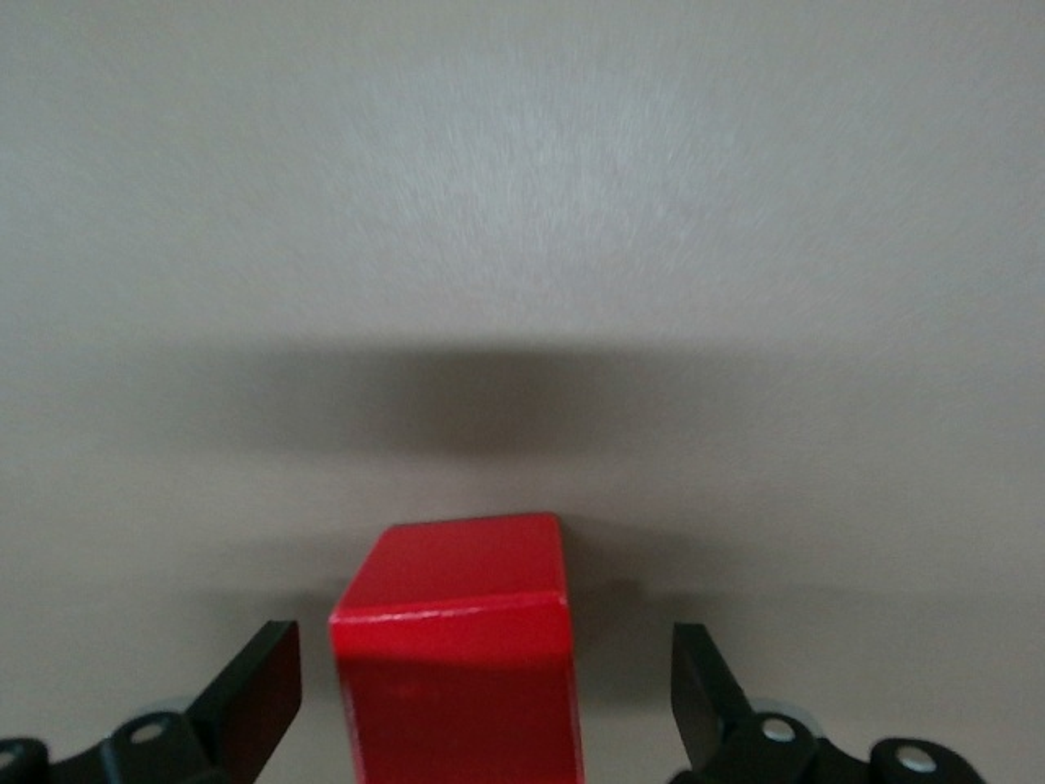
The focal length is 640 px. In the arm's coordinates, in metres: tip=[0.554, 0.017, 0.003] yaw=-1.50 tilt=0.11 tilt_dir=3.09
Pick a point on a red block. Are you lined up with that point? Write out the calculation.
Red block: pixel (451, 637)
Where the gripper would land: (487, 638)
Error right in the image ≈ -0.005 m
Error up in the image ≈ 0.020 m
Image right, in the arm's axes = (cos(yaw), sin(yaw)) = (cos(-1.50), sin(-1.50)) = (0.071, -0.997)
Image up, in the arm's axes = (-sin(yaw), cos(yaw)) = (0.997, 0.071)
Move = error right × image right + error up × image up = -0.005 × (0.071, -0.997) + 0.020 × (0.997, 0.071) = (0.020, 0.006) m
Target = tip + move = (0.554, 0.017) + (0.020, 0.006) = (0.574, 0.023) m
Distance to move = √(0.020² + 0.006²) = 0.021 m
Lined up (within 0.02 m)? 0.021 ≥ 0.02, so no
